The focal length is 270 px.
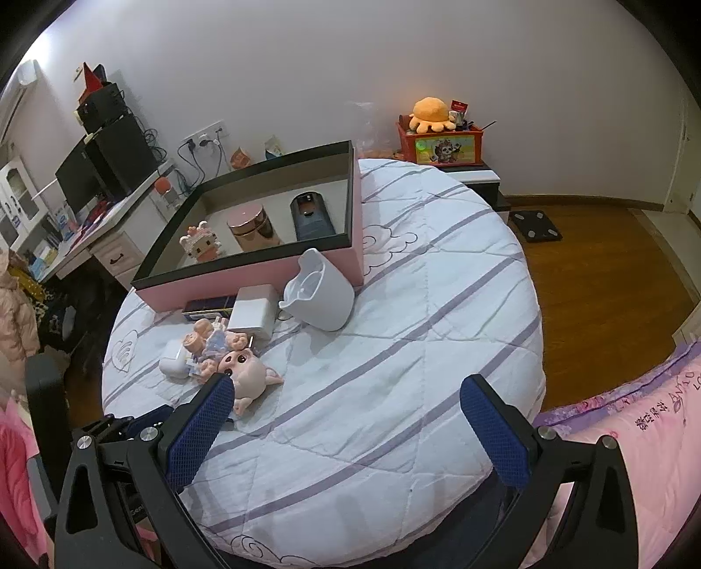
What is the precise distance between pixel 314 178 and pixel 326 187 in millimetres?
34

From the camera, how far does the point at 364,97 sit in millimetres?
914

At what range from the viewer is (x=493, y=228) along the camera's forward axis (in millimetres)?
256

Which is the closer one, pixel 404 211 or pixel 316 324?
pixel 316 324

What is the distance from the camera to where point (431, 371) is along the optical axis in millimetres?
181

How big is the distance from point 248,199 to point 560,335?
112.9cm

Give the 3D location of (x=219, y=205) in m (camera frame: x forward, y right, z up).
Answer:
(0.424, -0.224, 0.168)

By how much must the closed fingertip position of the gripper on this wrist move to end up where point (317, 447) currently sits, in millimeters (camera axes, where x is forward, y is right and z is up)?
(35, -20, -64)

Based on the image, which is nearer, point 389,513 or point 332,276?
point 389,513

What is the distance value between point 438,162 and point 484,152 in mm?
395

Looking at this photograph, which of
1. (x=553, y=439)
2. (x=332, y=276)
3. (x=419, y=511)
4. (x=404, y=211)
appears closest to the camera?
(x=553, y=439)

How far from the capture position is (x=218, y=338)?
0.20 m

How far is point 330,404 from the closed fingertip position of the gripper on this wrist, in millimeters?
67

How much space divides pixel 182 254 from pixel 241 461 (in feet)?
1.06

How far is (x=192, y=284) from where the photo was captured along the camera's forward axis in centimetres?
25.5

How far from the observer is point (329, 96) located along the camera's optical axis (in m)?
0.91

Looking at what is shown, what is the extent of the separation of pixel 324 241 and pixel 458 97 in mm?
1194

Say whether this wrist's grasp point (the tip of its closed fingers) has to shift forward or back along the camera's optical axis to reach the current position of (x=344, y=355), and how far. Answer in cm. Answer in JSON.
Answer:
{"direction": "forward", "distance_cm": 7.7}

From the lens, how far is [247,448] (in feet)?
0.56

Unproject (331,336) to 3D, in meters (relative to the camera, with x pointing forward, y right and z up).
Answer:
(0.220, -0.011, -0.030)

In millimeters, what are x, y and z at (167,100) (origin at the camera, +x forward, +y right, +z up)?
(809, -855, 961)

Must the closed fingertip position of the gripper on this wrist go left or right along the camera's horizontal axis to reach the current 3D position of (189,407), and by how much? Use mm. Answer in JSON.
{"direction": "left", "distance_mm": 55}

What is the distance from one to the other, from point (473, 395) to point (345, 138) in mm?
1243

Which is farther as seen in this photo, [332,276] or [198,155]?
[198,155]

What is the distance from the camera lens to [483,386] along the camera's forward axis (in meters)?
0.09

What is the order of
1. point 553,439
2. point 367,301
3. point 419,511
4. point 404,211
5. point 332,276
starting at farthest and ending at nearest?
point 404,211, point 367,301, point 332,276, point 419,511, point 553,439

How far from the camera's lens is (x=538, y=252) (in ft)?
3.53
